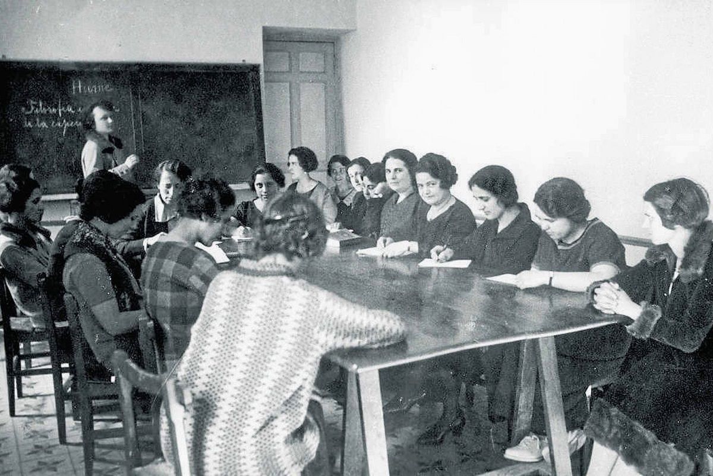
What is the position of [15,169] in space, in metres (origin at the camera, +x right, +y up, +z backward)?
(-1.66, 0.33, -3.31)

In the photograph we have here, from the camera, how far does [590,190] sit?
3.71 m

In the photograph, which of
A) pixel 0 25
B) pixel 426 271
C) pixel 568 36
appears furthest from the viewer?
pixel 0 25

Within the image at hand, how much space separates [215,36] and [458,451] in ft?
13.8

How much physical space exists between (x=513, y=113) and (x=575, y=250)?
6.11 feet

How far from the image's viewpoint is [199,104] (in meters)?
5.78

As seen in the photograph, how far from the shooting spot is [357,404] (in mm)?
1944

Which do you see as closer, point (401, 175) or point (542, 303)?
point (542, 303)

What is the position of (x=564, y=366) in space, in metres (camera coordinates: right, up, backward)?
(0.74, -0.46, -2.43)

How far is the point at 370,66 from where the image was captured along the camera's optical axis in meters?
5.98

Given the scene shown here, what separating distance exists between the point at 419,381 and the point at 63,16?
4061 mm

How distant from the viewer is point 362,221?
459 centimetres

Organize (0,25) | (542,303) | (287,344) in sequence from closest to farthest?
(287,344), (542,303), (0,25)

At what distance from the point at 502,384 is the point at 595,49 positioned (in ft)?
6.51

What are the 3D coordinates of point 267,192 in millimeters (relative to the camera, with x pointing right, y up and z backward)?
(-591, 300, -4504)

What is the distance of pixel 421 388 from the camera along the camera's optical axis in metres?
2.92

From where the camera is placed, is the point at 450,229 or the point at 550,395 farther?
the point at 450,229

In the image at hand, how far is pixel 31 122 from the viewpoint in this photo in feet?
16.9

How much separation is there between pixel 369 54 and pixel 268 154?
1.26 meters

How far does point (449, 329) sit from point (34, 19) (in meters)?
4.48

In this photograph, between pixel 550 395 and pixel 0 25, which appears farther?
pixel 0 25

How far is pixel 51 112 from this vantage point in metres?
5.21

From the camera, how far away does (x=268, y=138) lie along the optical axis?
243 inches
